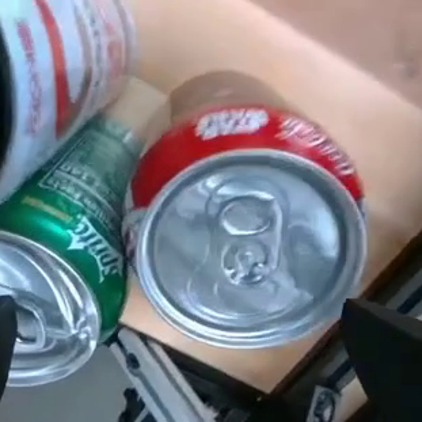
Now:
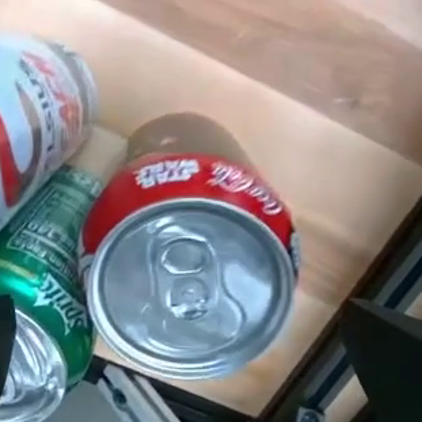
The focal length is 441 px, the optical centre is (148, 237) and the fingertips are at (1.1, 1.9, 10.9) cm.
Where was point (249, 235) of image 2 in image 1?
[318, 197]
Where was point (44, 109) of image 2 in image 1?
[94, 37]
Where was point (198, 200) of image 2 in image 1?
[267, 153]
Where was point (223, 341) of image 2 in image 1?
[277, 310]
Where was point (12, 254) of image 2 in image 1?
[45, 193]
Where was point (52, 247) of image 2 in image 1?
[86, 190]
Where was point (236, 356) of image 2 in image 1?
[289, 327]
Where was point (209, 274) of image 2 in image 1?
[271, 237]
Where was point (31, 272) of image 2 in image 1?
[65, 213]
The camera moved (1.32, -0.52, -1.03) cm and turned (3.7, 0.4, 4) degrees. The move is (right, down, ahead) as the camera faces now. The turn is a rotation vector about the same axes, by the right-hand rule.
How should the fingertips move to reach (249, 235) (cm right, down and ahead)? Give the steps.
In image 1: (318, 197)
Lens distortion: small
Corrected for the turn = (318, 197) rotated by (-3.7, -0.4, -4) degrees = (312, 214)
Shift in x = 312 - 249 = 63 px
Pixels from centre = 312 - 148 = 164 px
Depth = (focal length · move right - pixels from centre · move ahead) / shift = (441 · 1.32 - 164 · (-1.03)) / 63 = (582.12 - (-168.92)) / 63 = 751.04 / 63 = 11.9 cm
Right of the camera = (x - centre x) · depth / focal length = (249 - 148) · 11.9 / 441 = 2.7 cm
Down from the camera = (y - centre y) · depth / focal length = (235 - 237) · 11.9 / 441 = -0.1 cm
Offset = (right, down, depth) - fingertips = (2.7, -0.1, 11.9) - (1.1, 1.9, 10.9) = (1.6, -2.0, 1.0) cm
Would closing now pinch that exact spot? no
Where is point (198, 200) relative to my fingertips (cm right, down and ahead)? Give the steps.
In image 1: (267, 153)
Lens distortion: small
Corrected for the turn = (267, 153) rotated by (-3.7, -0.4, -4) degrees = (257, 174)
Shift in x = 257 - 198 = 59 px
Pixels from centre = 257 - 148 = 109 px
Depth = (focal length · move right - pixels from centre · move ahead) / shift = (441 · 1.32 - 109 · (-1.03)) / 59 = (582.12 - (-112.27)) / 59 = 694.39 / 59 = 11.8 cm
Right of the camera = (x - centre x) · depth / focal length = (198 - 148) · 11.8 / 441 = 1.3 cm
Down from the camera = (y - centre y) · depth / focal length = (200 - 237) · 11.8 / 441 = -1.0 cm
Offset = (right, down, depth) - fingertips = (1.3, -1.0, 11.8) - (1.1, 1.9, 10.9) = (0.2, -2.9, 0.9) cm
Would closing now pinch that exact spot? no
